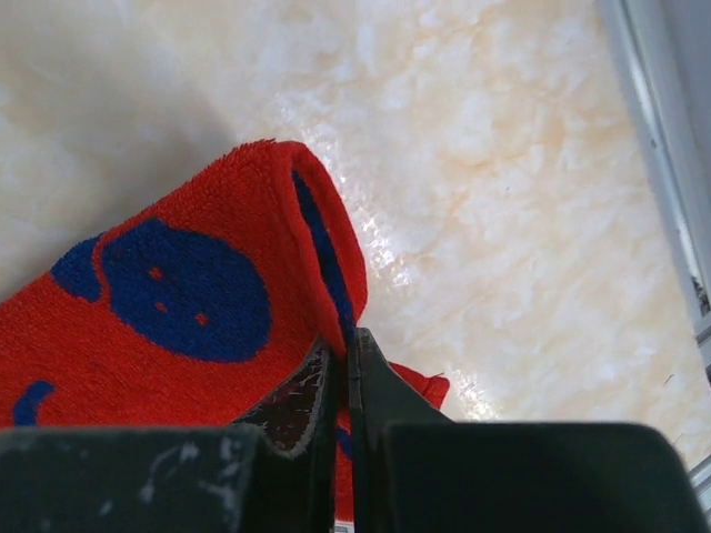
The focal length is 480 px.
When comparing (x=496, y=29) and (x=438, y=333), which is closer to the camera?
(x=496, y=29)

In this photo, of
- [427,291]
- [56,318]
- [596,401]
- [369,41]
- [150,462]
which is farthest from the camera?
[596,401]

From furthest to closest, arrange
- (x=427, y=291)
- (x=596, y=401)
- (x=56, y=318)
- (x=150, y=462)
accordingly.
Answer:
(x=596, y=401)
(x=427, y=291)
(x=56, y=318)
(x=150, y=462)

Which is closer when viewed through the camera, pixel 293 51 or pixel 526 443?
pixel 526 443

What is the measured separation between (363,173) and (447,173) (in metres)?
0.038

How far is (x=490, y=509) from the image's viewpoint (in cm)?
3.0

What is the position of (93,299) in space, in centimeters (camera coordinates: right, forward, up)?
(-8.6, 15.8, -1.1)

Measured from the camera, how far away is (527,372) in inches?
9.94

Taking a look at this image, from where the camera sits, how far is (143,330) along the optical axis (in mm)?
162

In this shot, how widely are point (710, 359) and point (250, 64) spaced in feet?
1.089

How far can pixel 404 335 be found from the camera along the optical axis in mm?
223

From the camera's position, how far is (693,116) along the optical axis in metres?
0.243

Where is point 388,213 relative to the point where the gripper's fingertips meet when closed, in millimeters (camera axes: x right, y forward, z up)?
(16, 55, 44)

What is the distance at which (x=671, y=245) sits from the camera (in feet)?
0.849

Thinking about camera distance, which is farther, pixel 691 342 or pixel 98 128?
pixel 691 342

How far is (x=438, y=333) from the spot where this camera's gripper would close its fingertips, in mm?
90

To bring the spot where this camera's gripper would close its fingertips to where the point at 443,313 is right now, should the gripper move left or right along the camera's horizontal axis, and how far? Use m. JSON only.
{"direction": "right", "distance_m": 0.044}

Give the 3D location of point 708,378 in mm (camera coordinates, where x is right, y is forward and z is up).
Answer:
(236, 314, -75)

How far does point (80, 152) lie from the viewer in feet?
0.542

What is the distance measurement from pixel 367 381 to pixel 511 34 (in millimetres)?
168

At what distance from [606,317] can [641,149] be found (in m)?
0.089

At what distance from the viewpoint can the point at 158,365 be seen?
0.169m

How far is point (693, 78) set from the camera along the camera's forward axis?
234mm

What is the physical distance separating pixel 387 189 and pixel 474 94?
0.178 ft

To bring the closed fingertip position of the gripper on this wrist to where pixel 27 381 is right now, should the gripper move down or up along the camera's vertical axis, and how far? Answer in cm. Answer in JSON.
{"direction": "down", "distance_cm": 1.9}

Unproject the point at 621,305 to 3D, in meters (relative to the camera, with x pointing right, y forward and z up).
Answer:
(0.146, 0.260, -0.022)

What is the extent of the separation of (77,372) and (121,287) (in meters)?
0.040
